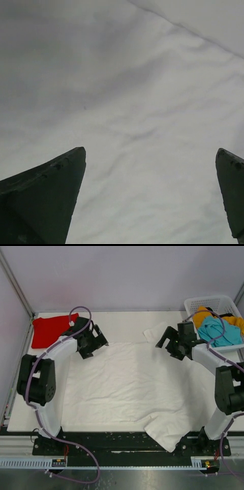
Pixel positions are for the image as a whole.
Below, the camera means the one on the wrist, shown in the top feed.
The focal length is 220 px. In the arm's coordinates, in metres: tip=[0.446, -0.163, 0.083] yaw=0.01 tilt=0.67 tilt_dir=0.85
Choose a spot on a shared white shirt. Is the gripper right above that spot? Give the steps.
Shared white shirt: at (138, 127)
Where the gripper would land: (112, 117)
Offset right in the image ≈ 0.027 m
Offset up in the image ≈ -0.016 m
Image right, in the arm's axes = (cos(yaw), sin(yaw)) = (cos(0.01), sin(0.01)) = (1.000, 0.010)
Image up, in the arm's axes = (-sin(yaw), cos(yaw)) = (-0.010, 1.000)
Move = offset right × image right + offset up × image up = 0.027 × (1.000, 0.010) + (-0.016) × (-0.010, 1.000) = (0.027, -0.016) m
New position = tip + move = (0.446, -0.163) + (0.027, -0.016) = (0.473, -0.179) m
Length of the move = √(0.027² + (-0.016)²) = 0.031 m
Lined up (within 0.02 m)? 0.031 ≥ 0.02, so no
